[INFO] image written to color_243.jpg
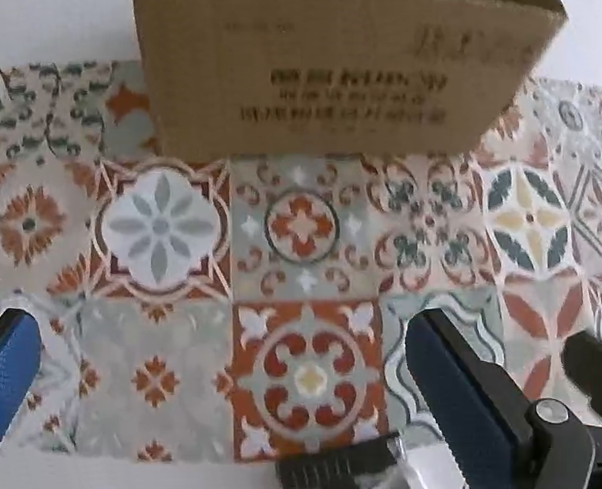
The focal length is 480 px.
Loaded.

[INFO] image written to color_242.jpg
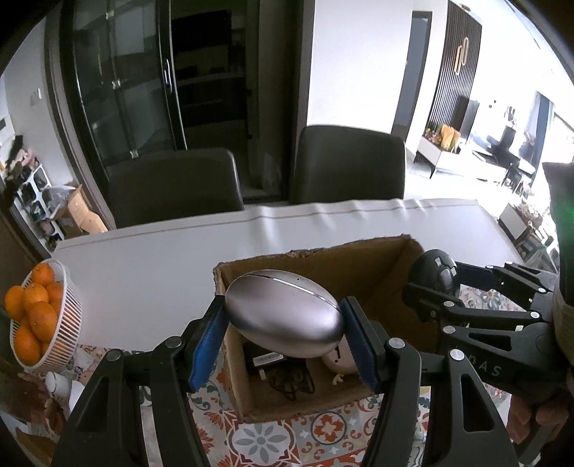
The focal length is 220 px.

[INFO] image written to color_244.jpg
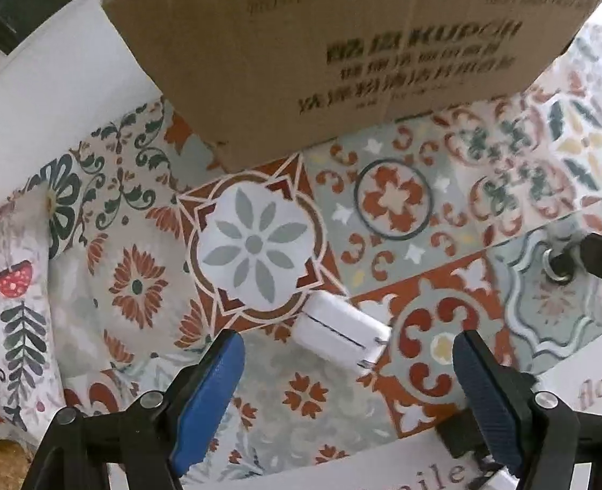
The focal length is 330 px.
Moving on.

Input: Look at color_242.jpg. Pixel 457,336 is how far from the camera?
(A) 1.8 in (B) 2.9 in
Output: B
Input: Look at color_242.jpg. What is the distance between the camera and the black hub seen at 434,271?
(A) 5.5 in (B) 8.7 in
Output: A
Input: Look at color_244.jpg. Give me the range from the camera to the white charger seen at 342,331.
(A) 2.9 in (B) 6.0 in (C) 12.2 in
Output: B
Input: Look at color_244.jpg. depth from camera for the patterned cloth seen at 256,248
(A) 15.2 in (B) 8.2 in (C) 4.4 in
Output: B
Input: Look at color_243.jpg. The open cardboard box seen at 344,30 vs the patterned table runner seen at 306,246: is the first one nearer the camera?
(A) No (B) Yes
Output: B
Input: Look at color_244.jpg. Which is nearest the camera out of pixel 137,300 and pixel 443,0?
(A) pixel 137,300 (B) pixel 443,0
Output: B
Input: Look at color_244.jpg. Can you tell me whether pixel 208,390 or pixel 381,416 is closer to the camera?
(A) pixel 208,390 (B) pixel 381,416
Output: A
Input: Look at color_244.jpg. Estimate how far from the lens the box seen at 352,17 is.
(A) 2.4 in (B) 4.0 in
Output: B
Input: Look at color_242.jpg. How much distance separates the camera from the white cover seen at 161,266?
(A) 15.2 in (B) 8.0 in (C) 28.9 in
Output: A
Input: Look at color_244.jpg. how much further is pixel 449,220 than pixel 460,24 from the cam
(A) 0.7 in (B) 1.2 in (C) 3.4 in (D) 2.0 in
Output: C
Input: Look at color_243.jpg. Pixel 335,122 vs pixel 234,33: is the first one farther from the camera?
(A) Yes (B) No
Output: A
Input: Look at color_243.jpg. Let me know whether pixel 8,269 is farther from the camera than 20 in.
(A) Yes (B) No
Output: B
